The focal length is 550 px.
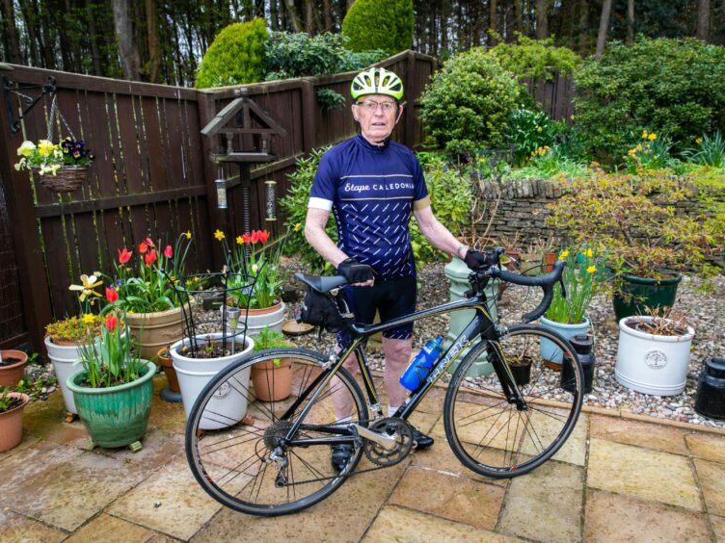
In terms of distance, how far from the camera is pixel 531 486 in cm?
251

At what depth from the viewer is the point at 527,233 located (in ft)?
20.9

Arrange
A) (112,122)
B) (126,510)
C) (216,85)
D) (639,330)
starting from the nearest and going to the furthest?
(126,510) → (639,330) → (112,122) → (216,85)

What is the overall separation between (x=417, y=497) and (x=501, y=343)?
79 cm

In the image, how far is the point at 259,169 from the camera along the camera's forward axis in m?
5.76

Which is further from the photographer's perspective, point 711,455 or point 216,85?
point 216,85

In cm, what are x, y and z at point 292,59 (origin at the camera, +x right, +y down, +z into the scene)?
(-95, -288, 743)

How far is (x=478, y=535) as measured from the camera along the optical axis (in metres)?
2.19

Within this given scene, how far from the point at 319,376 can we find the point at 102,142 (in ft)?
9.21

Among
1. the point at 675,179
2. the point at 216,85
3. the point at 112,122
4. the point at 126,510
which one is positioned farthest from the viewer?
the point at 216,85

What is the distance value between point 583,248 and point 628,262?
36 centimetres

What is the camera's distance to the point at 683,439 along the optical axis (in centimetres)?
291

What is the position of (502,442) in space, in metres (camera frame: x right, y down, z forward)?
(0.74, 0.90, 2.90)

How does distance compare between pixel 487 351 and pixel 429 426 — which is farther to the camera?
pixel 429 426

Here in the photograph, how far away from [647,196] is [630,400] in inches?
133

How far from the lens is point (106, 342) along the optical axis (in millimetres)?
2792

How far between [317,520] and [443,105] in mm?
7273

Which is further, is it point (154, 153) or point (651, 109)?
point (651, 109)

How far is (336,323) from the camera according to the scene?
223 centimetres

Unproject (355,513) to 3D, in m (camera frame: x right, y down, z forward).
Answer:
(-0.03, 1.03, 2.33)

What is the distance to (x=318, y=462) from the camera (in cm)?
270

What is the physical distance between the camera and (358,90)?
234cm

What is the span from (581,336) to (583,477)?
1.08m
